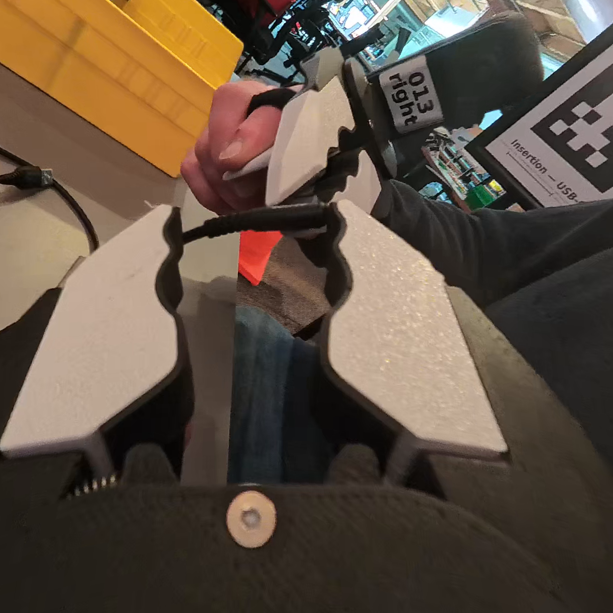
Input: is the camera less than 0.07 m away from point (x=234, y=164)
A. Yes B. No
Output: B
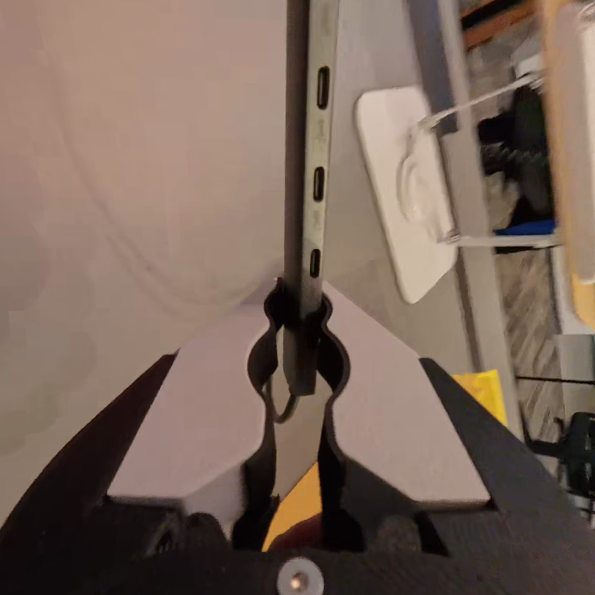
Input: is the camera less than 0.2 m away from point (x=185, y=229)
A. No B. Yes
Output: A
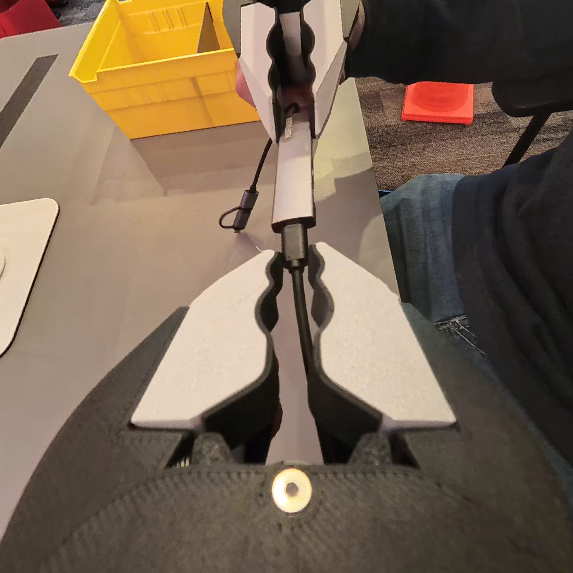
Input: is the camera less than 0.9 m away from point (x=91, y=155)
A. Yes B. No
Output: A
